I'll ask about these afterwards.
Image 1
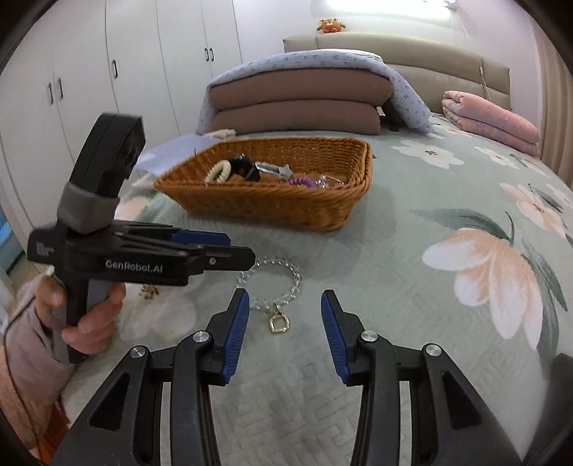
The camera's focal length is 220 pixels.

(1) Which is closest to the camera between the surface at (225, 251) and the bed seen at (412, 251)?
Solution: The surface at (225, 251).
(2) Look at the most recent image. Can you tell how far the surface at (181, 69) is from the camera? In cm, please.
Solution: 107 centimeters.
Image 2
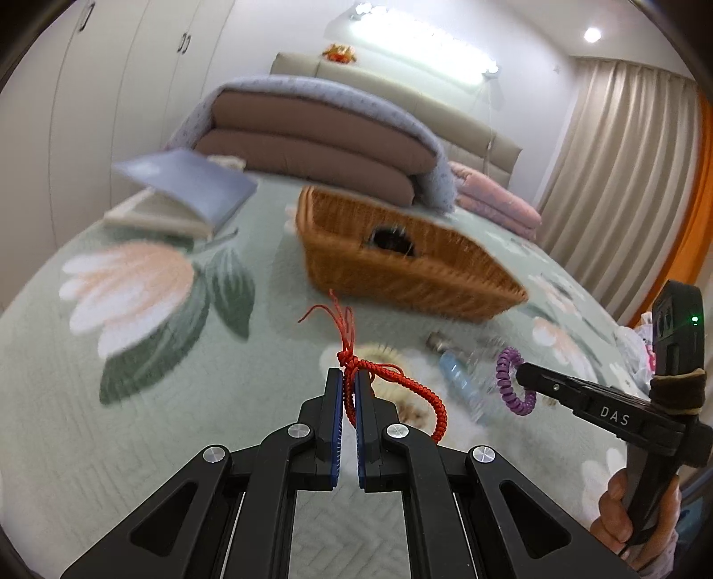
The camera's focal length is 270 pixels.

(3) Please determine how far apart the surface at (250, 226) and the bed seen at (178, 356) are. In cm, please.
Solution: 23 centimeters.
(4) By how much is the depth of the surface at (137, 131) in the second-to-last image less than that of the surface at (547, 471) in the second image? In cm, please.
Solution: 5 centimeters.
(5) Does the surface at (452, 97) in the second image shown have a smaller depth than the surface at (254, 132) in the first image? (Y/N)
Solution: N.
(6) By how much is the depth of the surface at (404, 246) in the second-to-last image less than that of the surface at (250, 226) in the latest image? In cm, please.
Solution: 14 centimeters.
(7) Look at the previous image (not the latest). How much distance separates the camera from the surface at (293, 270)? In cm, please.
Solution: 20 centimeters.
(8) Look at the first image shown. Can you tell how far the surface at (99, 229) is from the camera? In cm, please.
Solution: 11 centimeters.
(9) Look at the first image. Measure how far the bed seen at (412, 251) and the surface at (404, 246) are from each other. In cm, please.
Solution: 1 centimeter.
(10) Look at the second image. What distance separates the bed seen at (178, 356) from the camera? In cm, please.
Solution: 16 centimeters.
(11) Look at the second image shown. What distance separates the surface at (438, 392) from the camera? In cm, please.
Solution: 21 centimeters.
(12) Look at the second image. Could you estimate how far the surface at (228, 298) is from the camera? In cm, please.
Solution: 22 centimeters.
